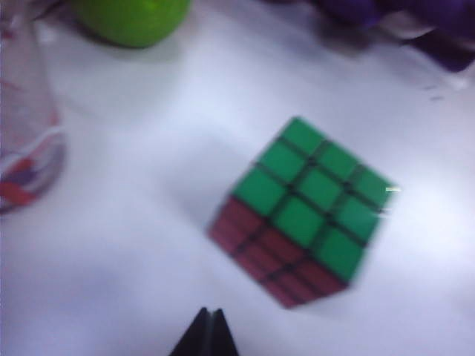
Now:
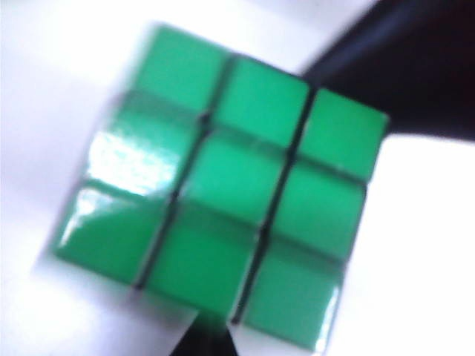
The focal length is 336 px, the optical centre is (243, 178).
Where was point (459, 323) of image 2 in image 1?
[442, 271]
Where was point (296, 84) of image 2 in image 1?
moved
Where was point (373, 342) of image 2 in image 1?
[384, 269]
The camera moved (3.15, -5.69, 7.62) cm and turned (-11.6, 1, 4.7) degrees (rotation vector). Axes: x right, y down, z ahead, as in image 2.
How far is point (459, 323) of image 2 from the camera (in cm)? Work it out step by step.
In image 1: (442, 271)
Lens distortion: small
Without the rotation = (442, 271) rotated by (11.6, -1, -4.7) degrees = (432, 185)
Disparity in y = 185 - 323 = -138 px
Pixels from centre = 185 - 178 = 7 px
Depth = (focal length * move down - pixels from centre * move ahead) / disparity = (336 * (-5.69) - 7 * 7.62) / (-138) = (-1911.84 - 53.34) / (-138) = -1965.18 / (-138) = 14.2 cm
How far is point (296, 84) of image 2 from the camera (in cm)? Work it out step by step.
In image 1: it moved, so can't triangulate
Estimated depth ≈ 7.4 cm
